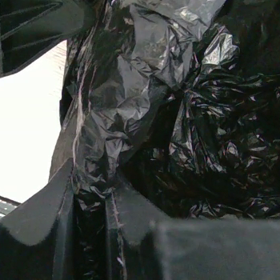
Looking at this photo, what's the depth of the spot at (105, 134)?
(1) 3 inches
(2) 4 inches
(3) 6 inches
2
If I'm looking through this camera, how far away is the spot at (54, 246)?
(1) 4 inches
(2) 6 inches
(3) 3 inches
3
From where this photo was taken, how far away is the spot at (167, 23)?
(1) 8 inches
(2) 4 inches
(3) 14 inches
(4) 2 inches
2
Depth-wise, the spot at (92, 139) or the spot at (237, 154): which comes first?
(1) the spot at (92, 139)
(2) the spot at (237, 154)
1
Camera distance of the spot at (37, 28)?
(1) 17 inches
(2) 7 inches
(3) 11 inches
2
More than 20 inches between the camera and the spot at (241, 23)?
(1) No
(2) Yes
1
